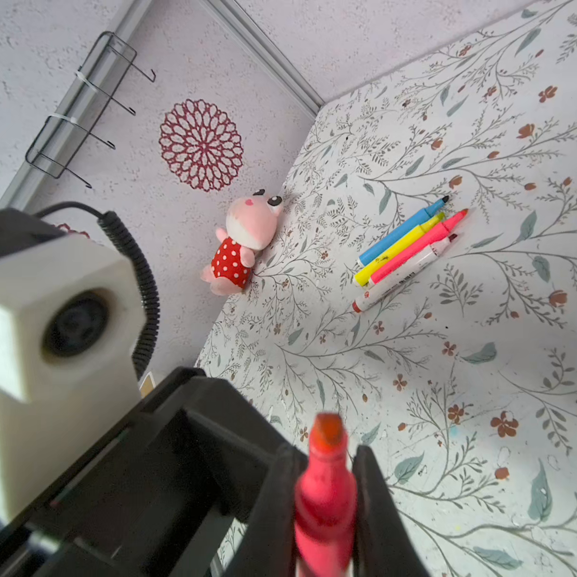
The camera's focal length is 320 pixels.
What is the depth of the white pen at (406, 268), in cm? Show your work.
Physical span ≈ 12.9 cm
Edges: (352, 307), (455, 234)
Span in pixels = √((455 − 352)² + (307 − 234)²) = 126 px
Depth = focal length × physical span / span in pixels = 320 × 12.9 / 126 = 32.8 cm
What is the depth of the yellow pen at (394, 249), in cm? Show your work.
Physical span ≈ 11.7 cm
Edges: (356, 283), (439, 212)
Span in pixels = √((439 − 356)² + (283 − 212)²) = 109 px
Depth = focal length × physical span / span in pixels = 320 × 11.7 / 109 = 34.3 cm
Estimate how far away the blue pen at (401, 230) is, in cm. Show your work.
Physical span ≈ 11.8 cm
Edges: (360, 261), (449, 196)
Span in pixels = √((449 − 360)² + (261 − 196)²) = 110 px
Depth = focal length × physical span / span in pixels = 320 × 11.8 / 110 = 34.3 cm
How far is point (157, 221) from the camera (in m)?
0.65
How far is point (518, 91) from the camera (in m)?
0.34
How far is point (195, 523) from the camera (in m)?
0.14
